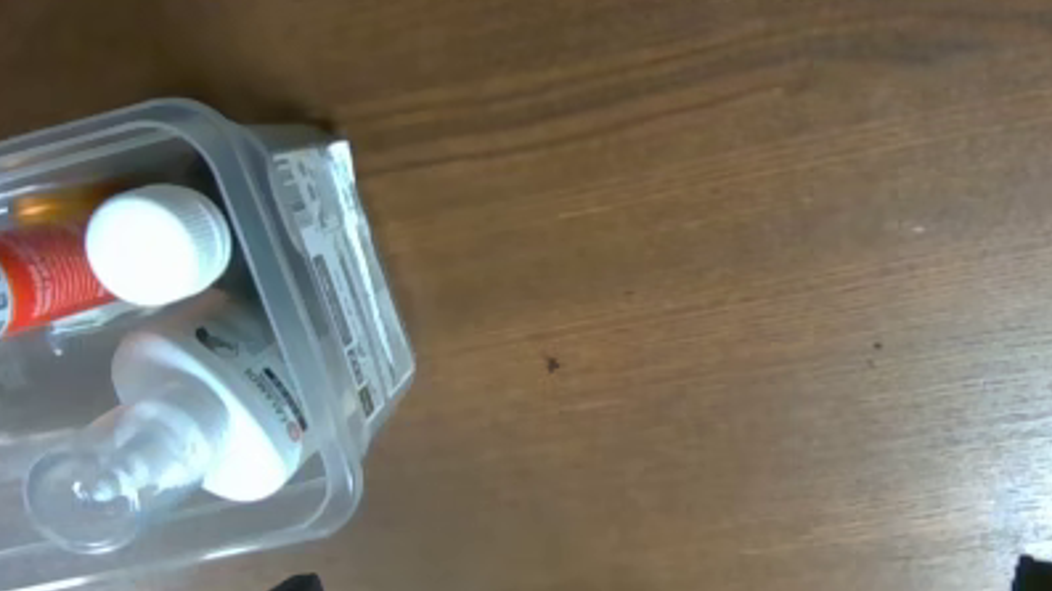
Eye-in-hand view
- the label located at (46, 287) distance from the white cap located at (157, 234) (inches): 1.3
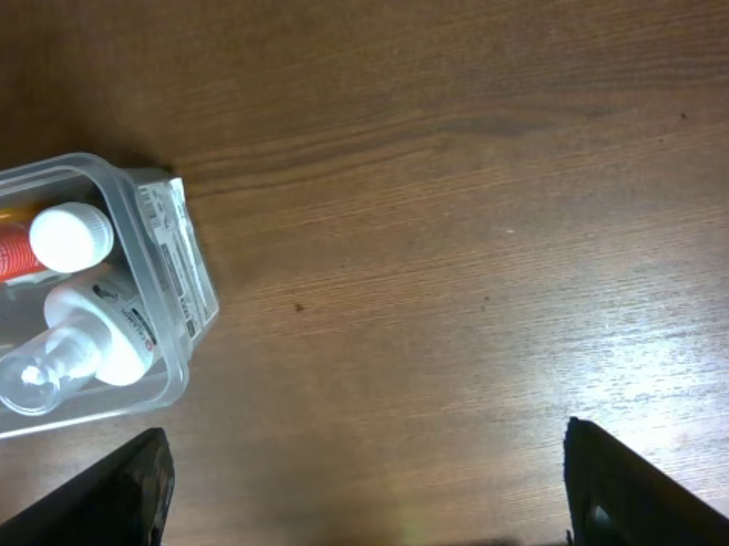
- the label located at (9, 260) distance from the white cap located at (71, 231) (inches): 1.3
